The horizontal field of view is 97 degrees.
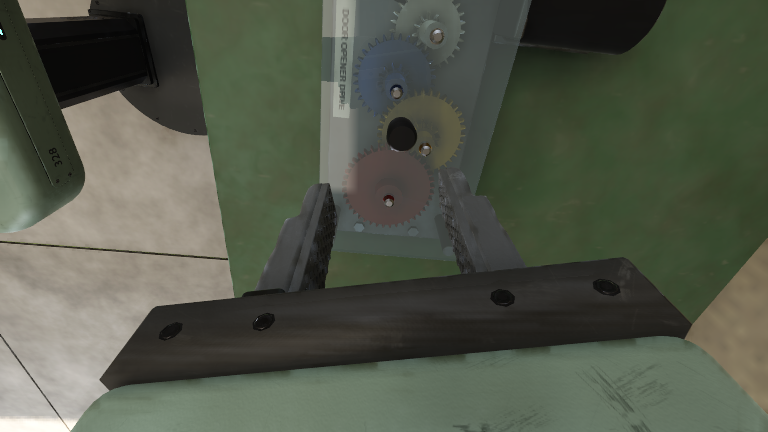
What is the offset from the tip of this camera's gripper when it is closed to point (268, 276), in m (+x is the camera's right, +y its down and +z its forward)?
(-0.037, 0.029, -0.059)

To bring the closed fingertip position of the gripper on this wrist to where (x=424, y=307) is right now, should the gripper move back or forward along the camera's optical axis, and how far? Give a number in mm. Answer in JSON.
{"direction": "back", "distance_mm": 93}

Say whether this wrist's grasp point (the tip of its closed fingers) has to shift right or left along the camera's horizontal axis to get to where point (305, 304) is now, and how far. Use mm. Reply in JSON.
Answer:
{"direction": "left", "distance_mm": 18}

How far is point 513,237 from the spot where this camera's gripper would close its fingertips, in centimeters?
28.1

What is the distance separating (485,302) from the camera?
0.069 metres

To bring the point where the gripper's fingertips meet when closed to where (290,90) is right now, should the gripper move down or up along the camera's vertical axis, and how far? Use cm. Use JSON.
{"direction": "up", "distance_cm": 10.3}

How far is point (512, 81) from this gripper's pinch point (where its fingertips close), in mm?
214

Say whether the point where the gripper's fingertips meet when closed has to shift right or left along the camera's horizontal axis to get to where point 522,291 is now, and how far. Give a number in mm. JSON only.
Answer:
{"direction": "right", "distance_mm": 28}

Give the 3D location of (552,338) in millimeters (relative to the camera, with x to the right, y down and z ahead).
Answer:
(30, 22, 61)

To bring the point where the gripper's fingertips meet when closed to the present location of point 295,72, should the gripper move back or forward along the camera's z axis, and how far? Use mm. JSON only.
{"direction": "forward", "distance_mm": 136}

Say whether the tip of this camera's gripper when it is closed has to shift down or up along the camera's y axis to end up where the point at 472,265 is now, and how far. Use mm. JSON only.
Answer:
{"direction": "down", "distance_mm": 25}

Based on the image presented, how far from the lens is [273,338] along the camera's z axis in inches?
2.69

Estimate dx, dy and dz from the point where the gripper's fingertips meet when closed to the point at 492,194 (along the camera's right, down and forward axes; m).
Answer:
(0.116, -0.013, 0.204)

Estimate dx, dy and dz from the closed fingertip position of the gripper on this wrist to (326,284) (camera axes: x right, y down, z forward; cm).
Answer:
(-7.4, 9.8, 27.0)

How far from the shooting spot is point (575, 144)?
1.110ft

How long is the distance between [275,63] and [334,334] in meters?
0.290

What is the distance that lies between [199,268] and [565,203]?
1567mm

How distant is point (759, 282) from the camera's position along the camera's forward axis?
495mm

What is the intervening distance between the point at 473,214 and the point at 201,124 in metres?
1.018

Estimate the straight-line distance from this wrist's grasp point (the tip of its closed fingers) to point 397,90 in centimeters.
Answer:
10.4
